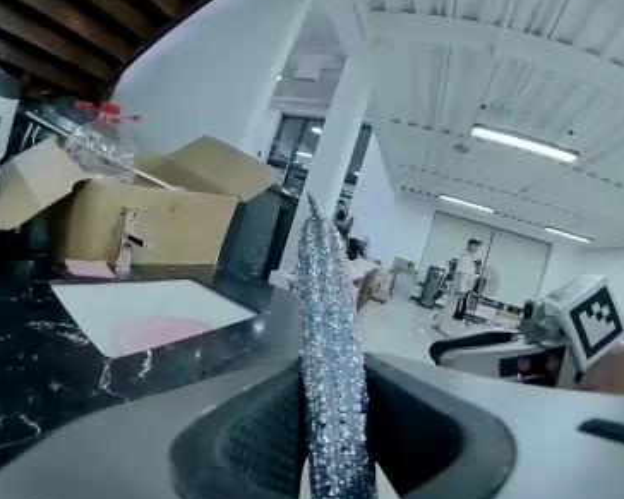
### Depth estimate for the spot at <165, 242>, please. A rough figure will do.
0.8 m, roughly.

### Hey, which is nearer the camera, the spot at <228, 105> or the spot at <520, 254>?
The spot at <228, 105> is in front.

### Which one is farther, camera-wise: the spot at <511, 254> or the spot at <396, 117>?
Probably the spot at <511, 254>.

